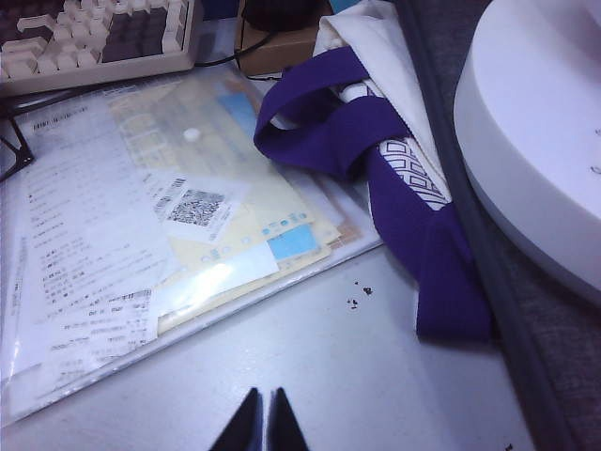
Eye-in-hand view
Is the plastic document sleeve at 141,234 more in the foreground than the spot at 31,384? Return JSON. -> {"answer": false}
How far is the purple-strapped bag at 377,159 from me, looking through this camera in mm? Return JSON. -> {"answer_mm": 241}
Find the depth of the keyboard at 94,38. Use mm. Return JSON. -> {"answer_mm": 428}
